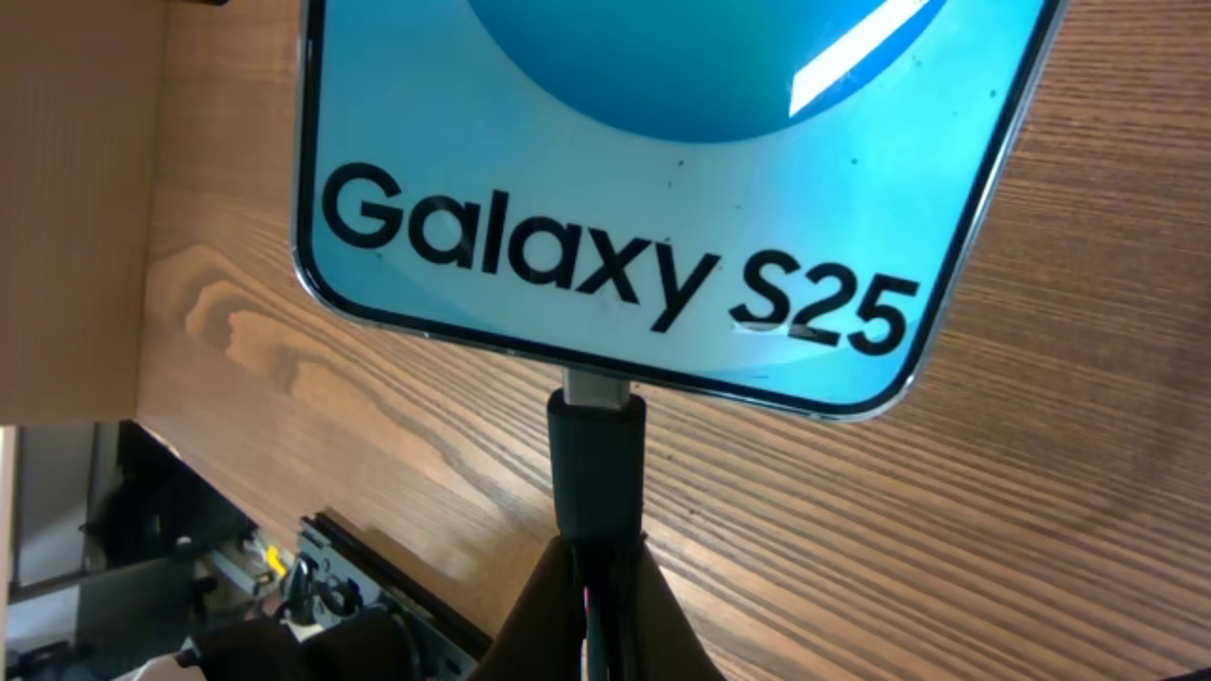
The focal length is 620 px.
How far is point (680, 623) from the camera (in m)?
0.07
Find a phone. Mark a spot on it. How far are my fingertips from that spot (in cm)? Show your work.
Where the fingertips would meet: at (598, 564), depth ≈ 9.5 cm
Phone: at (649, 190), depth ≈ 6.6 cm
Ahead = object depth - fingertip depth = 6.6 - 9.5 = -2.9 cm
Right of the fingertips ≈ 0.6 cm
Down from the fingertips ≈ -5.1 cm
Distance = √(ahead² + right² + down²) = √((-2.9)² + 0.6² + (-5.1)²) = 5.9 cm
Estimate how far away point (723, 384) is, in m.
0.07
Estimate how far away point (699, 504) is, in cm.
32.3
